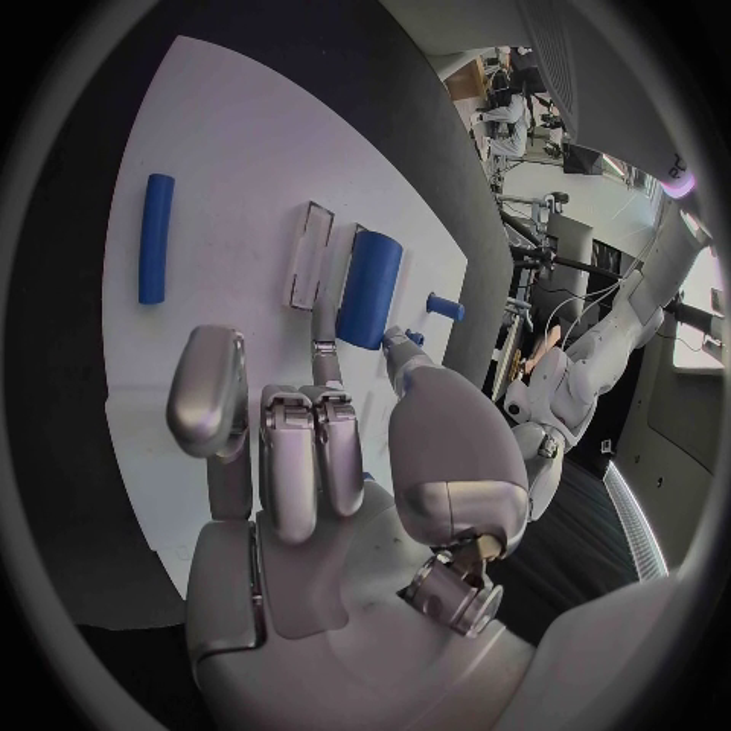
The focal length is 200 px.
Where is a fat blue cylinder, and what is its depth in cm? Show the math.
Location: (376, 258)
Edge pixels: (347, 285), (391, 295)
Span in the image = sqrt((391 - 347)^2 + (295 - 285)^2) = 45 px
Actual span: about 2.9 cm
Distance = focal length * actual span / span in the image = 200 * 2.9 / 45 = 12.9 cm
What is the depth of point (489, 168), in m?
1.796
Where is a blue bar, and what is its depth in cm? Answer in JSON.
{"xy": [440, 305], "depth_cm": 21.9}
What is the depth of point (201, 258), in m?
0.087
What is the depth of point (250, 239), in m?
0.103
